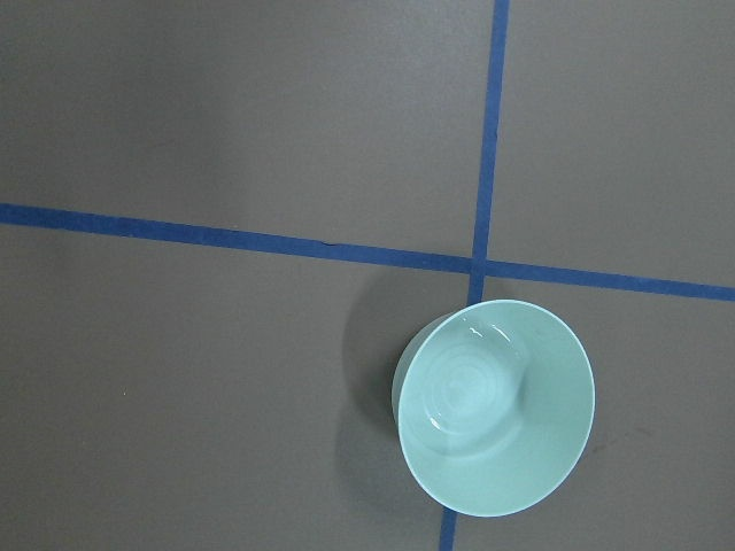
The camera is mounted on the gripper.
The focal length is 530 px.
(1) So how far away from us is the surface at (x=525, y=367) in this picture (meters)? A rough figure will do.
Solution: 0.33
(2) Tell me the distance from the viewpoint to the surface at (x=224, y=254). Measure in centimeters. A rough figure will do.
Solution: 29
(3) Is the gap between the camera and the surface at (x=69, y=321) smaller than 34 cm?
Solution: yes
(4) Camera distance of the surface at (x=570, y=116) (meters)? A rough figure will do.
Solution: 0.34
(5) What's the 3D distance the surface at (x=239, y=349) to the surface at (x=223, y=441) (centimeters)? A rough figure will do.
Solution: 5
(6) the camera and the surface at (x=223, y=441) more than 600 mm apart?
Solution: no
